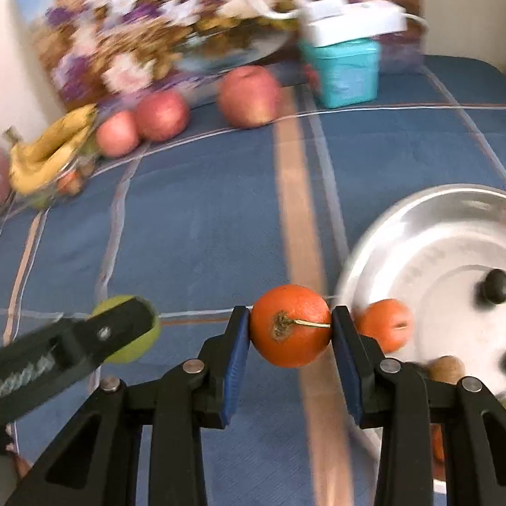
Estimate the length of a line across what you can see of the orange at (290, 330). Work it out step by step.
Real size ~ 3.5 cm
Edge pixels: (290, 284), (290, 367)
Size in the image = 367 - 284 = 83 px
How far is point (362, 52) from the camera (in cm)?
24.9
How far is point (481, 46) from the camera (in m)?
0.333
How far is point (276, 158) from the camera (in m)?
0.278
